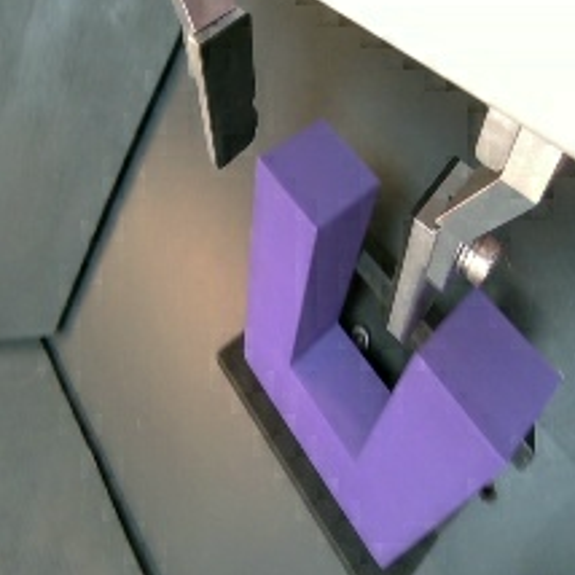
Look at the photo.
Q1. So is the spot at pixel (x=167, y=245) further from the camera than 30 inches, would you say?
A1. no

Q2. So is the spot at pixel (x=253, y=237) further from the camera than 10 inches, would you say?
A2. no

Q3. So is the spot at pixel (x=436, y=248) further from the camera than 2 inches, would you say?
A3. yes

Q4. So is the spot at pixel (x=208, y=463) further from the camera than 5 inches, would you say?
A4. yes

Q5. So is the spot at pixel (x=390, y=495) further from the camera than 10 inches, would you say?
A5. no

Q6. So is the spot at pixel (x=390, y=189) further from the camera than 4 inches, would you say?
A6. yes

